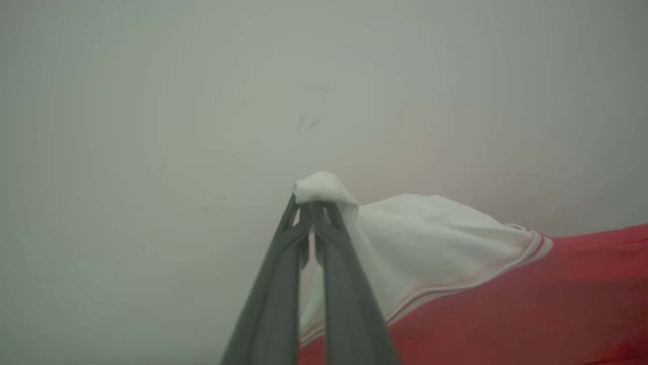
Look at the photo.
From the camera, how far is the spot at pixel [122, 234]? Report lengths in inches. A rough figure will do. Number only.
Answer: 12
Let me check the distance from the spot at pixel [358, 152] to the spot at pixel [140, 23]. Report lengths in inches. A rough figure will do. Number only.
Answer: 9
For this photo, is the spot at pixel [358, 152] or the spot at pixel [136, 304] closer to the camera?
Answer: spot at pixel [358, 152]
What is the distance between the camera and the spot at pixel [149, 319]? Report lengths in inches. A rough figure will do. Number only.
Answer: 14
